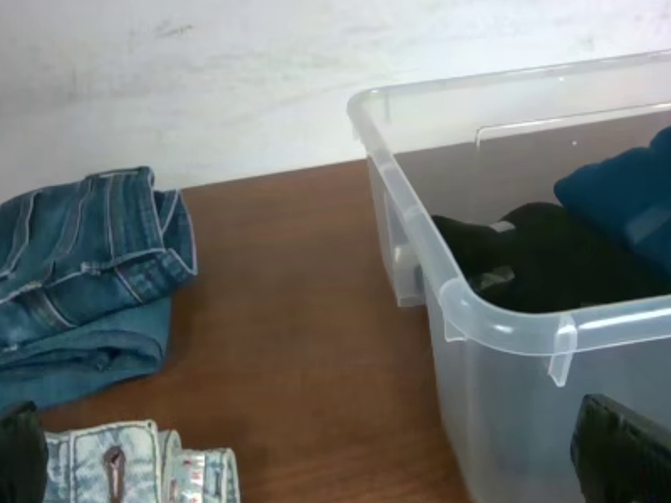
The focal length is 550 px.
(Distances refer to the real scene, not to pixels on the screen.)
Euclidean distance pixel (552,292) to pixel (265,62): 38.9 cm
true distance pixel (249,391) to pixel (525,492): 17.1 cm
depth offset pixel (304,290) relative to pixel (249,391): 8.4 cm
